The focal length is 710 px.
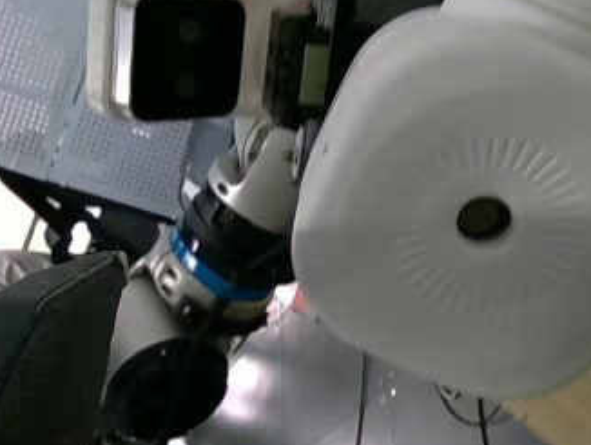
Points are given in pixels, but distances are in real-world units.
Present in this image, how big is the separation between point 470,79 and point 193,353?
0.280 m

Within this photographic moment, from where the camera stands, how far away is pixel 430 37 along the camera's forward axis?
0.333 feet

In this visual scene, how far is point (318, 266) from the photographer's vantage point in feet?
0.378

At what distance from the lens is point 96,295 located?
94mm

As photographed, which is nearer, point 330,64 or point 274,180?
point 330,64

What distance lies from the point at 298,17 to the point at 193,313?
0.181 m

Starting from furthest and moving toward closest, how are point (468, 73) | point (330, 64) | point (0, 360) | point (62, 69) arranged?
point (62, 69) > point (330, 64) > point (468, 73) > point (0, 360)

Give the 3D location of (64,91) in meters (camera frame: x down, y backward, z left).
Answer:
(-0.220, -1.195, 0.389)

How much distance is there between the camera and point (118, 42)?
21.4cm

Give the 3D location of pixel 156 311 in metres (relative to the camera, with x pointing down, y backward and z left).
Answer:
(0.044, -0.359, 0.069)

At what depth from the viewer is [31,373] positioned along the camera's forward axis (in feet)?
0.237

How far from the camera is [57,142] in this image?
1222 mm

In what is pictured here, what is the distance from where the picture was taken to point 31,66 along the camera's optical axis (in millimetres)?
1167

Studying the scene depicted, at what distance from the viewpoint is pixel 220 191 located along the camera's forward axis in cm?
33.2

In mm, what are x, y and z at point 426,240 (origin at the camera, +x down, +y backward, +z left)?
(3, -112, -21)

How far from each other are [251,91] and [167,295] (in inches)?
6.13

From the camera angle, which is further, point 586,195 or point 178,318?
point 178,318

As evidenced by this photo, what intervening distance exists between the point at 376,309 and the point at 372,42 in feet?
0.144

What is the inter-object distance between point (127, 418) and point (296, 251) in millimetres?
265

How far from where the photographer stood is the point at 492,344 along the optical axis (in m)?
0.118

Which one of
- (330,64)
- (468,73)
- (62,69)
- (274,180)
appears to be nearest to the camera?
(468,73)

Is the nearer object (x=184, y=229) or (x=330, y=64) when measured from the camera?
(x=330, y=64)

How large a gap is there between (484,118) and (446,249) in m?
0.023
